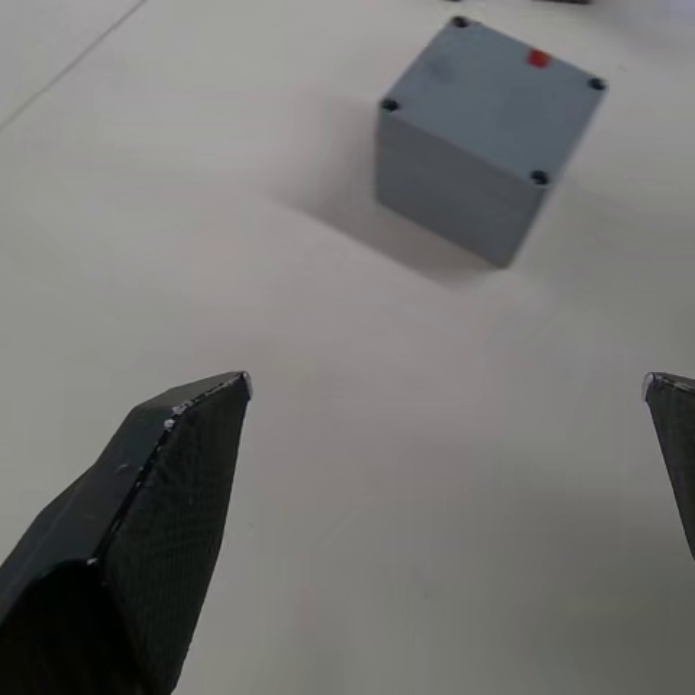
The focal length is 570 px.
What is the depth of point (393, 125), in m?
0.231
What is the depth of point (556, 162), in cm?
22.4
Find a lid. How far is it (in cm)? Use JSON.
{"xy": [493, 96], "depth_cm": 23.8}
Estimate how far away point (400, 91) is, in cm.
23.2
